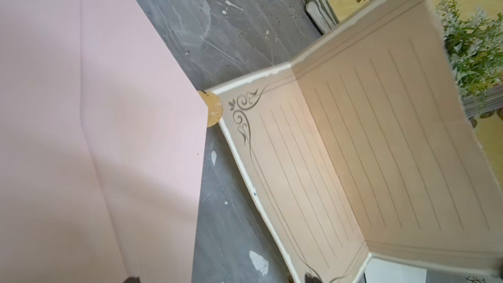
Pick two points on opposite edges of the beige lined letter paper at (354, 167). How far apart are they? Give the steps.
Actual size ≈ 15.7 cm
Opposite edges: (260, 210), (466, 118)
Apparent size = √((466 - 260)² + (210 - 118)²) = 226 px
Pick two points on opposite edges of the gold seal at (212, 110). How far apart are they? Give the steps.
Actual size ≈ 2.3 cm
Opposite edges: (208, 90), (216, 124)
Apparent size = √((216 - 208)² + (124 - 90)²) = 35 px
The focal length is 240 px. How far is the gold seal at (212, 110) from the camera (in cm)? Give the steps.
Distance = focal length · actual size / apparent size = 240 · 2.3 / 35 = 15.8 cm
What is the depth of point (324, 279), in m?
0.21
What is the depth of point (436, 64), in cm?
17.1
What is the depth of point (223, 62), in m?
0.23
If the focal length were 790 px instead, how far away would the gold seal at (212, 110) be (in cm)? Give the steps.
Distance = focal length · actual size / apparent size = 790 · 2.3 / 35 = 51.9 cm
